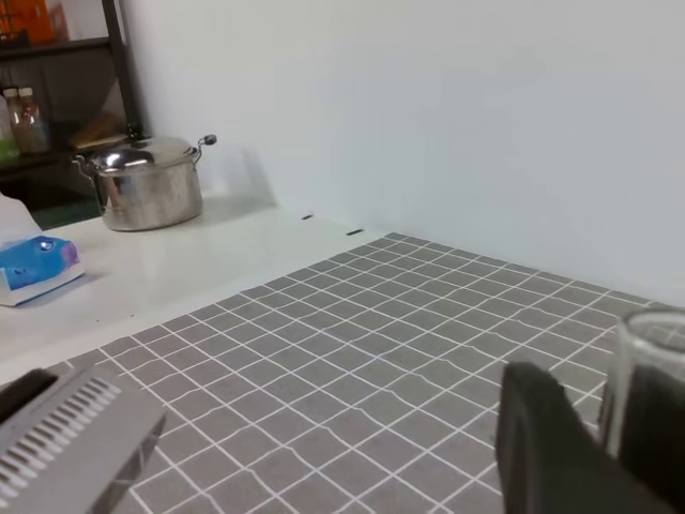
Query: Find the distance between the point at <379, 455> and the camera.
Result: 52.9 cm
Query: ok so the blue pack @ <36, 263> and the steel pot @ <147, 184>, which one is further away from the camera in this shot
Result: the steel pot
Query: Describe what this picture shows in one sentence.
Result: A lidded metal pot and a blue and white packet sit on a white surface beside a grey area marked with a grid of pale lines, with a plain pale wall behind, dark shelving at the left and blurry gripper parts in the foreground.
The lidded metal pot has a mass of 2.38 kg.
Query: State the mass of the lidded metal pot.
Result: The lidded metal pot has a mass of 2.38 kg.
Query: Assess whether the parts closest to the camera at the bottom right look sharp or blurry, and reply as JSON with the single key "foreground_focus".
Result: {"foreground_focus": "blurry"}
